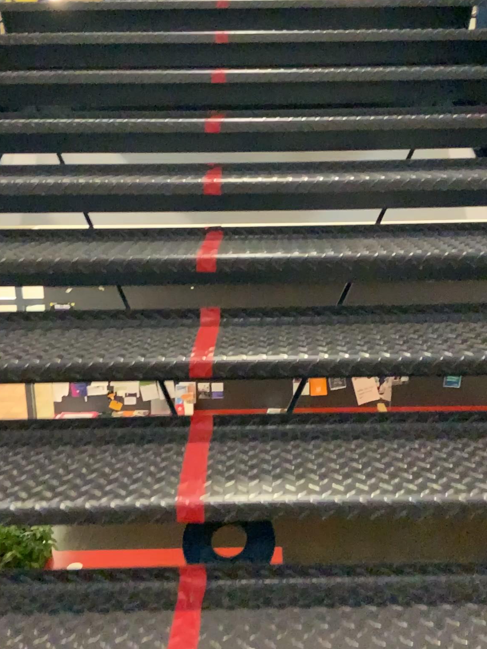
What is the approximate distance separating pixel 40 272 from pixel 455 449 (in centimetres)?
111

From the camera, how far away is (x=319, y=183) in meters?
2.11

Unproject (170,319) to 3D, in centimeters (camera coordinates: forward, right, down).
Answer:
(170, -18, -1)

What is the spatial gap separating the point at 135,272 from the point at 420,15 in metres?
1.84

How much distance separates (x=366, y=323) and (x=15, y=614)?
0.97 meters

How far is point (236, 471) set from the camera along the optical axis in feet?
4.25

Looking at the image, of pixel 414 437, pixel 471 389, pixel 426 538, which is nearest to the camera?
pixel 426 538

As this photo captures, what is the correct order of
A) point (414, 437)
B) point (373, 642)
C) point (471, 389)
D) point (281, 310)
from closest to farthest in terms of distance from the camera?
1. point (373, 642)
2. point (414, 437)
3. point (471, 389)
4. point (281, 310)

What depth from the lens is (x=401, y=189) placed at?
6.80ft

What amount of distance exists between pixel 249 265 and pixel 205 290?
14cm

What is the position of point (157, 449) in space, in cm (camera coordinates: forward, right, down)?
(140, -18, 26)

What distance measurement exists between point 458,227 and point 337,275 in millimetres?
432

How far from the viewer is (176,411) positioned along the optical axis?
1420 millimetres

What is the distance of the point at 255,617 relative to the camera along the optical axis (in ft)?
3.73

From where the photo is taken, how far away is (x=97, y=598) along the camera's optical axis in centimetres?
120

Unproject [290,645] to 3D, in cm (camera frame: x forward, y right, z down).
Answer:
(107, 7, 51)

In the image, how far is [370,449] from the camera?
1.37 meters

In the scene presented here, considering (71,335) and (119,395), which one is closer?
(119,395)

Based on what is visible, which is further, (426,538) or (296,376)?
(296,376)

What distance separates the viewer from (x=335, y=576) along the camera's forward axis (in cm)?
123

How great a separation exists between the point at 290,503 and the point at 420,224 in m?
1.06

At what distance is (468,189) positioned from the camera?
205 centimetres
